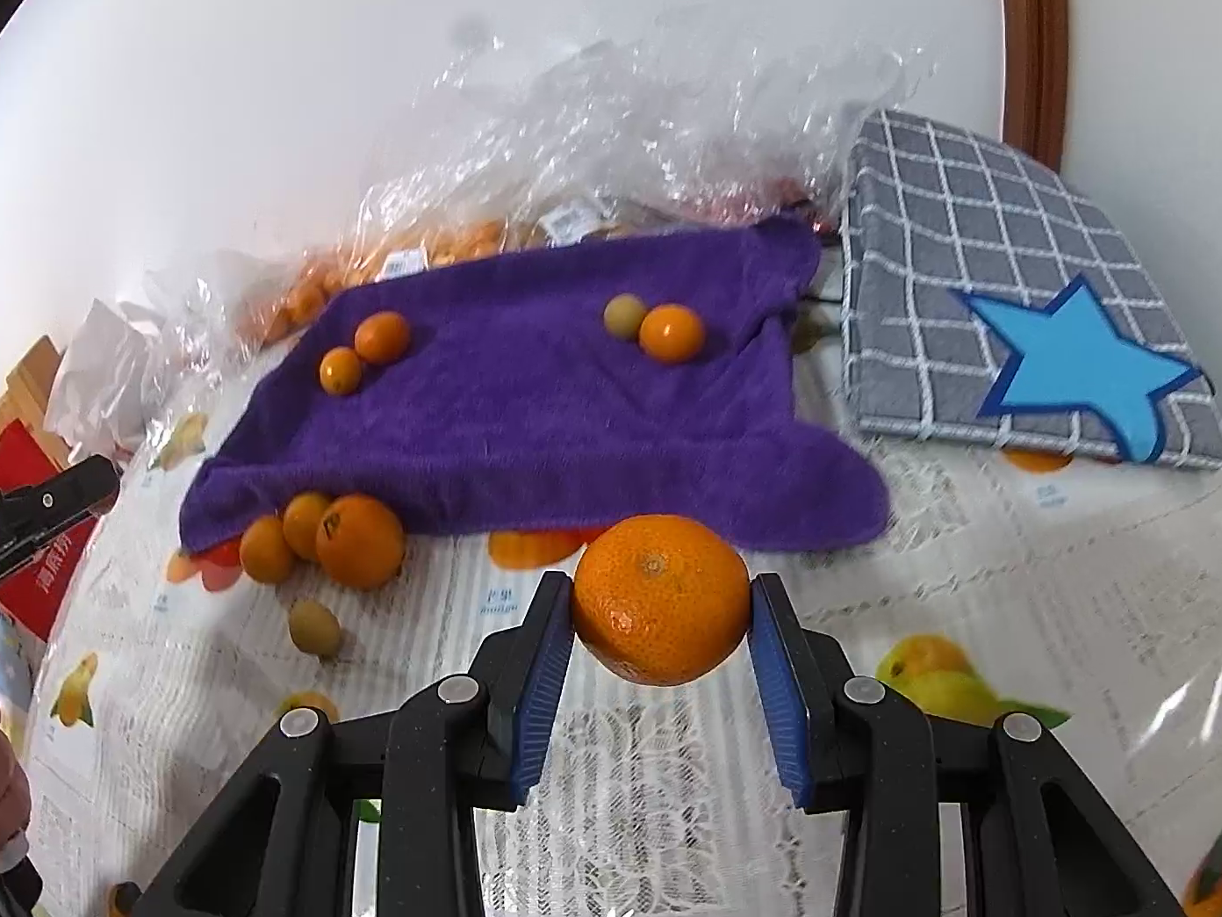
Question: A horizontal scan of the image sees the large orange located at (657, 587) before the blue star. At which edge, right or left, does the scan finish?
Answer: right

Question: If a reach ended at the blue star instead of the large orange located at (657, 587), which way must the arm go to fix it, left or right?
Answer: left

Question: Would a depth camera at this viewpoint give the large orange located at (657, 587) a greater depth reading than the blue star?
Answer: no

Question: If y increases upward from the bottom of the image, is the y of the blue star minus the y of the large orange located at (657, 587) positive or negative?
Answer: positive

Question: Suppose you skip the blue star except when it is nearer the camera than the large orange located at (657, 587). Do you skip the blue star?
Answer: yes

